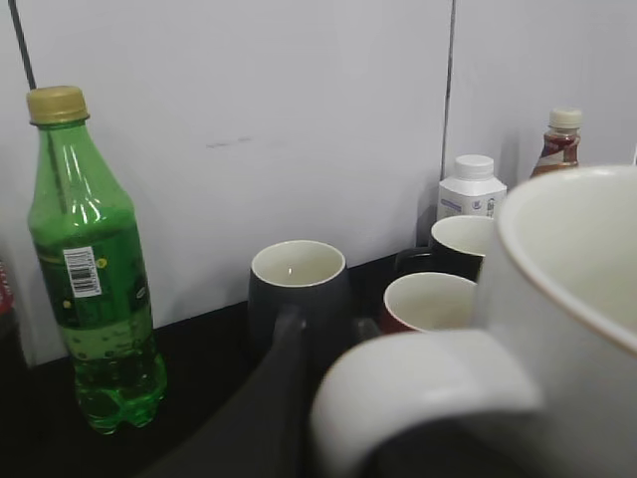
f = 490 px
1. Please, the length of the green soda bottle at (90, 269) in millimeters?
226 mm
